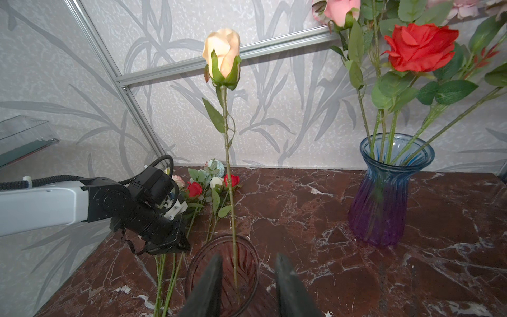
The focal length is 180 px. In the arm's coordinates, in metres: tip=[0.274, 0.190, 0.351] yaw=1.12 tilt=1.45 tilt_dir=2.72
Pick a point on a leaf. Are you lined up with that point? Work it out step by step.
Leaf: at (455, 89)
Spot straight below the gripper: below the image
Gap right in the image ≈ 0.302 m
Gap up in the image ≈ 0.211 m
Image right, in the arm's axes = (cos(yaw), sin(yaw)) = (cos(1.12), sin(1.12)) = (0.436, 0.900)
Image up, in the arm's axes = (-sin(yaw), cos(yaw)) = (-0.900, 0.436)
Move = gap right × image right + gap up × image up = 0.302 × (0.436, 0.900) + 0.211 × (-0.900, 0.436) = (-0.058, 0.364) m
New position = tip + move = (0.274, 0.190) + (-0.058, 0.364) = (0.216, 0.554) m
Length of the move = √((-0.058)² + 0.364²) = 0.369 m
Lined up (within 0.02 m)? 0.369 ≥ 0.02, so no
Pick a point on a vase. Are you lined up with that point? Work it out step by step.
Vase: at (377, 213)
Spot straight below the gripper: below the image
Gap right in the image ≈ 0.213 m
Gap up in the image ≈ 0.190 m
Image right, in the arm's axes = (cos(yaw), sin(yaw)) = (cos(1.12), sin(1.12)) = (0.436, 0.900)
Image up, in the arm's axes = (-sin(yaw), cos(yaw)) = (-0.900, 0.436)
Move = gap right × image right + gap up × image up = 0.213 × (0.436, 0.900) + 0.190 × (-0.900, 0.436) = (-0.078, 0.275) m
New position = tip + move = (0.274, 0.190) + (-0.078, 0.275) = (0.196, 0.465) m
Length of the move = √((-0.078)² + 0.275²) = 0.286 m
Lined up (within 0.02 m)? 0.286 ≥ 0.02, so no
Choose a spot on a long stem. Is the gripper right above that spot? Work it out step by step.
Long stem: at (222, 88)
Spot straight below the gripper: below the image
Gap right in the image ≈ -0.015 m
Gap up in the image ≈ 0.180 m
Image right, in the arm's axes = (cos(yaw), sin(yaw)) = (cos(1.12), sin(1.12)) = (0.436, 0.900)
Image up, in the arm's axes = (-sin(yaw), cos(yaw)) = (-0.900, 0.436)
Move = gap right × image right + gap up × image up = -0.015 × (0.436, 0.900) + 0.180 × (-0.900, 0.436) = (-0.169, 0.065) m
New position = tip + move = (0.274, 0.190) + (-0.169, 0.065) = (0.105, 0.255) m
Length of the move = √((-0.169)² + 0.065²) = 0.181 m
Lined up (within 0.02 m)? 0.181 ≥ 0.02, so no
